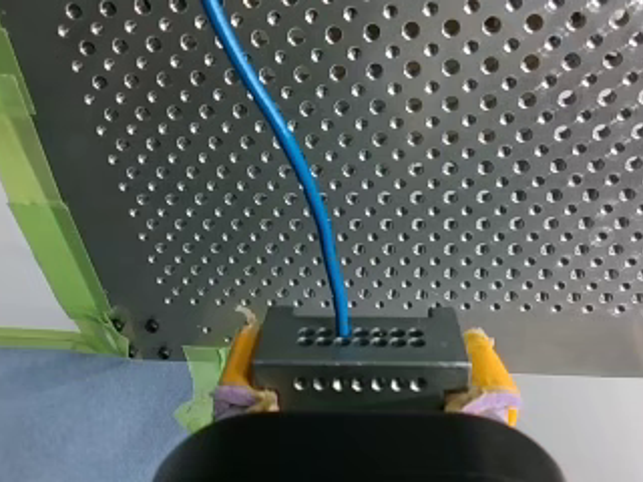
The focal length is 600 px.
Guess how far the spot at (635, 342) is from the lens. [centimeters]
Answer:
Approximately 40.9 centimeters.
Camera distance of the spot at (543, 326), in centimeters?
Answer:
Depth: 41.4 centimeters.
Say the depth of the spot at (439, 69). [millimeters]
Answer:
Close to 319 millimeters.
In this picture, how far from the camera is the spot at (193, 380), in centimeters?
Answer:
Somewhere near 51.1 centimeters.
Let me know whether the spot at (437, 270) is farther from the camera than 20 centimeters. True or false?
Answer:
True
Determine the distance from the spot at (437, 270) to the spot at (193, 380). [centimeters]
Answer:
Straight line: 23.6 centimeters.
